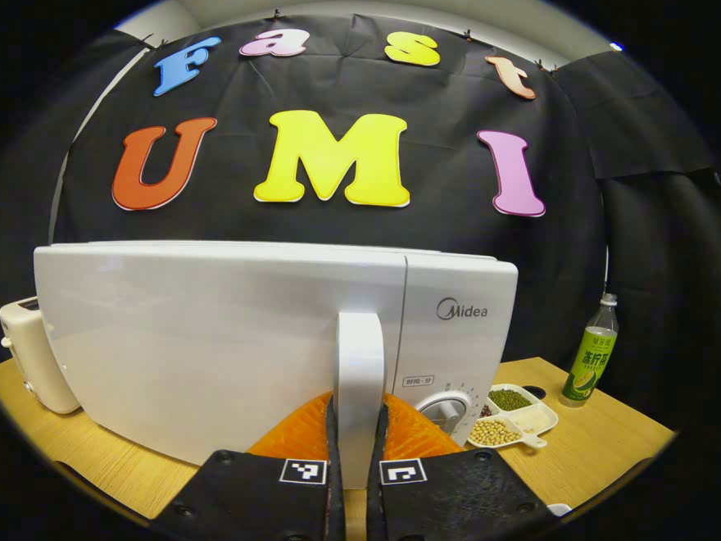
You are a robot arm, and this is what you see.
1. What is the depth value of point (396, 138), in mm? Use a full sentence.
Point (396, 138) sits 532 mm from the camera.
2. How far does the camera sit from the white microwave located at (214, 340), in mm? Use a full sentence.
The range from the camera to the white microwave located at (214, 340) is 121 mm.
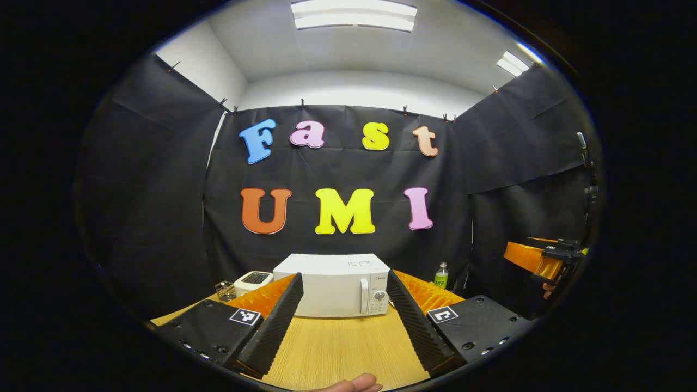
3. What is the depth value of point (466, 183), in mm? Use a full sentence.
Point (466, 183) sits 983 mm from the camera.
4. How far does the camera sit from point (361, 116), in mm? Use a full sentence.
The range from the camera to point (361, 116) is 1075 mm.
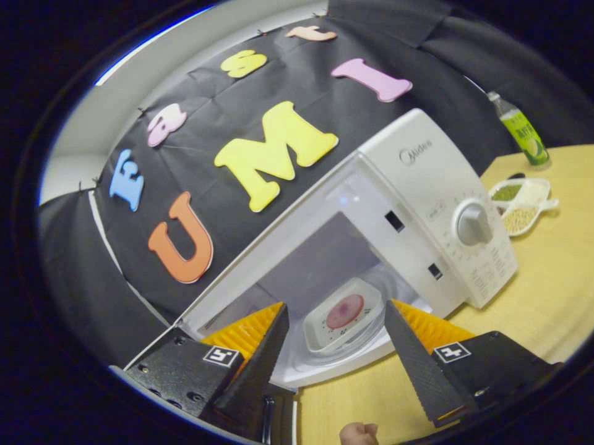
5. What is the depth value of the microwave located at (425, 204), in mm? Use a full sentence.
The microwave located at (425, 204) sits 137 mm from the camera.
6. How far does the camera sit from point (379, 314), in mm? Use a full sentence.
The range from the camera to point (379, 314) is 246 mm.
